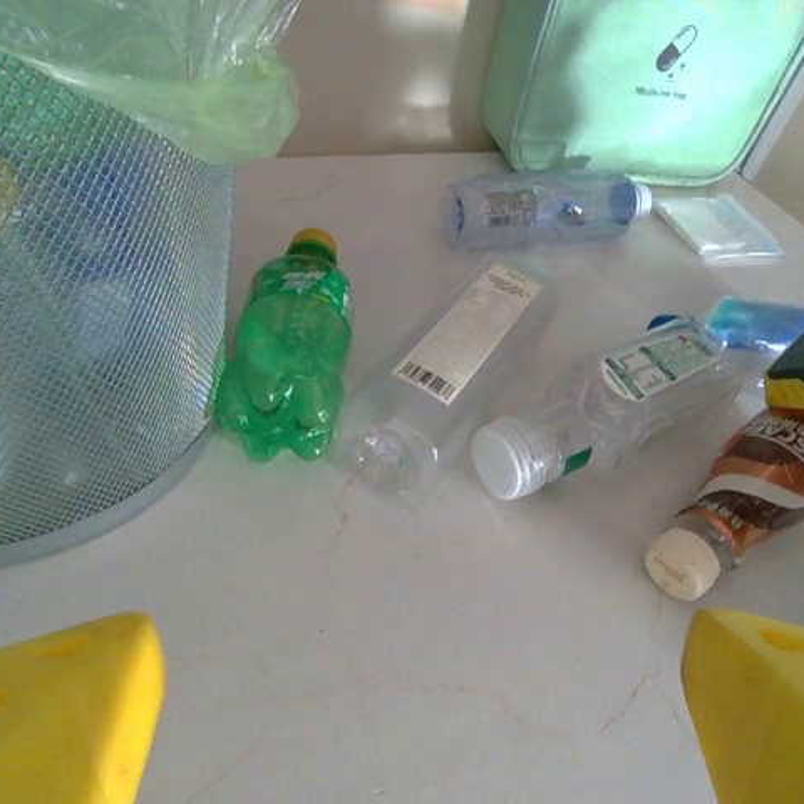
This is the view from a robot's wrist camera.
does the gripper's pointing line pass within 37 millimeters of the lobed green bottle located at (280, 345)
Answer:
No.
Right or left: which way to slide the gripper toward the brown shrink-wrapped bottle located at (761, 478)?
Answer:
right
